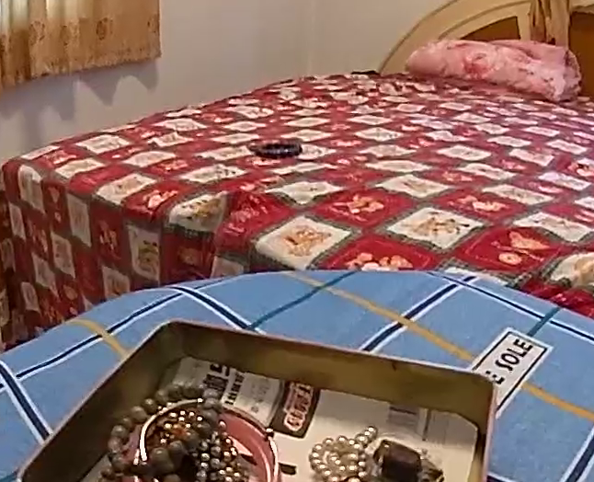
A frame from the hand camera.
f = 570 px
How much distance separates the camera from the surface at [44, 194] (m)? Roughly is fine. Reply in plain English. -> The surface at [44, 194] sits 0.96 m from the camera.
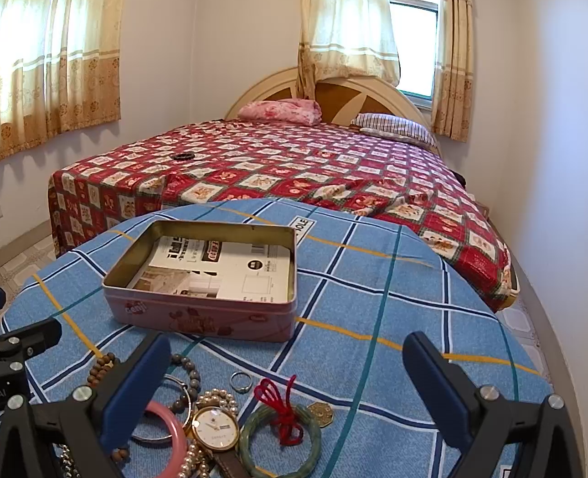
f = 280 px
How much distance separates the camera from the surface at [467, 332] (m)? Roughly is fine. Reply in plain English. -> The surface at [467, 332] sits 0.25 m from the camera.
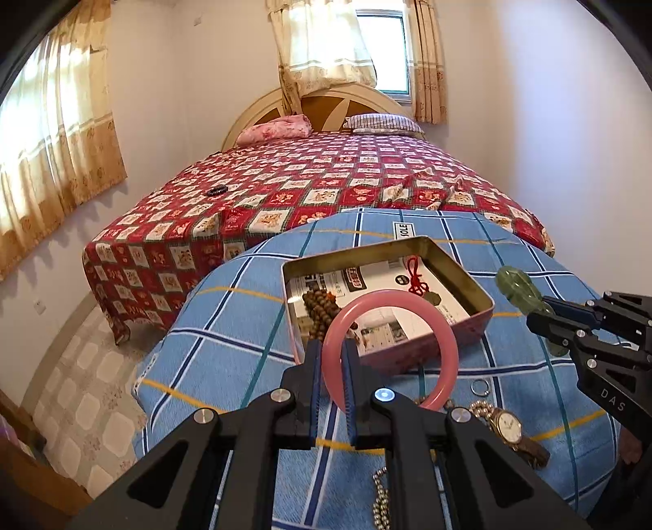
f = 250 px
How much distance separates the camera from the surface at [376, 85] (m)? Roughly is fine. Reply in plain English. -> The surface at [376, 85] sits 1.73 m from the camera.
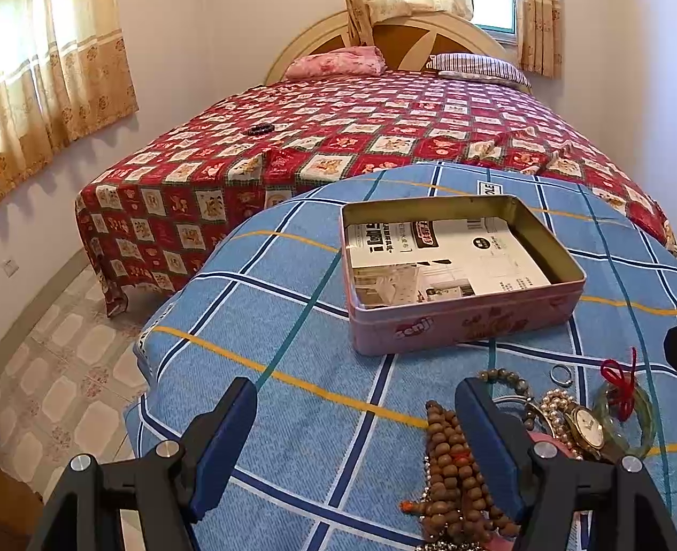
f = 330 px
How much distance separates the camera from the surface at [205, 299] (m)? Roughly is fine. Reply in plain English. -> The surface at [205, 299] sits 0.29 m from the camera.
